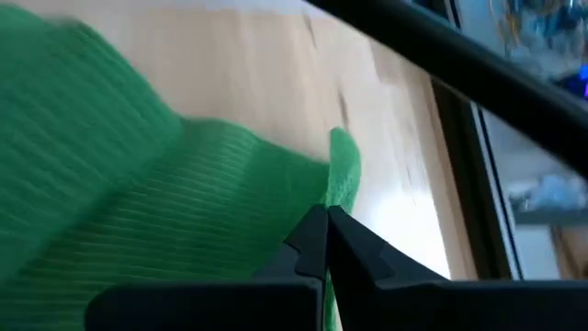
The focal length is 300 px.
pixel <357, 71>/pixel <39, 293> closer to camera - Pixel <39, 293>
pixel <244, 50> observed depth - 13 centimeters
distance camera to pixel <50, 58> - 9 centimeters
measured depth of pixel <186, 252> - 10 centimeters
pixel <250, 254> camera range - 11 centimeters
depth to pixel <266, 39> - 13 centimeters
